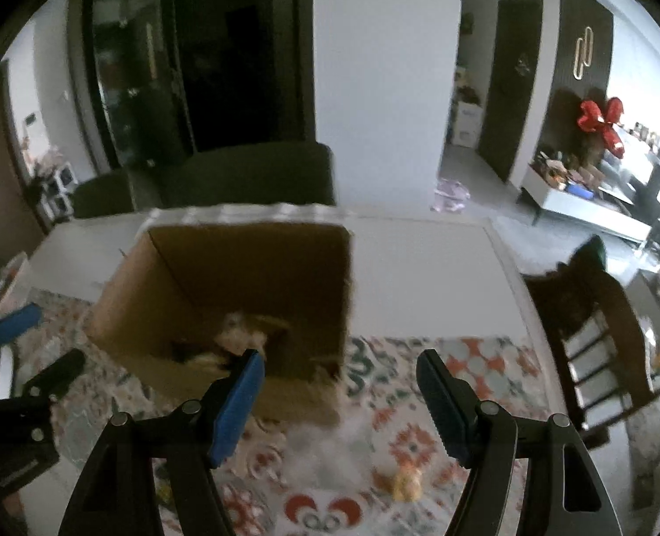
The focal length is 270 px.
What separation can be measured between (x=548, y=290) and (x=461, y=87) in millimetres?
3389

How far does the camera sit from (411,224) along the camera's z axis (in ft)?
1.605

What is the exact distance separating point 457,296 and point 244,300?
0.299m

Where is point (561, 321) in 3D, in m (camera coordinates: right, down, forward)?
(0.508, 0.111, 0.425)

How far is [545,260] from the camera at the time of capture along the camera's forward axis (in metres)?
1.450

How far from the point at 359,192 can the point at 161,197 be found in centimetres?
135.5

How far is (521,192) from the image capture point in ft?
6.295

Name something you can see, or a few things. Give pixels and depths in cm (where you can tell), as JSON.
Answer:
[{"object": "small yellow snack", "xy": [407, 482], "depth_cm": 19.1}, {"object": "white table", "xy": [424, 275], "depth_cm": 39.8}, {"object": "open cardboard box", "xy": [248, 262], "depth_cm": 27.8}, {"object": "wooden chair", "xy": [600, 328]}]

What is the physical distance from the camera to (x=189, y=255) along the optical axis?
0.915ft

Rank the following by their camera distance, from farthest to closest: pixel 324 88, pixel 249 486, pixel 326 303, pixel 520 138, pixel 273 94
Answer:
pixel 520 138, pixel 273 94, pixel 324 88, pixel 326 303, pixel 249 486

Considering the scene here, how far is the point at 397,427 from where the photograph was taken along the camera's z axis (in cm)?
24.7

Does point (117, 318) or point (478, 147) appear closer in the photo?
point (117, 318)

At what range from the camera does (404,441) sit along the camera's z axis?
0.235 meters

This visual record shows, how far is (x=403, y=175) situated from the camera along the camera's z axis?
1.259 meters

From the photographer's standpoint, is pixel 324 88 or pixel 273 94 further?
pixel 273 94

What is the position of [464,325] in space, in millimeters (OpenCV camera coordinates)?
(184, 78, 333)

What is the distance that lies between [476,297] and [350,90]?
101.9 centimetres

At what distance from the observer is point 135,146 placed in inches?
51.05
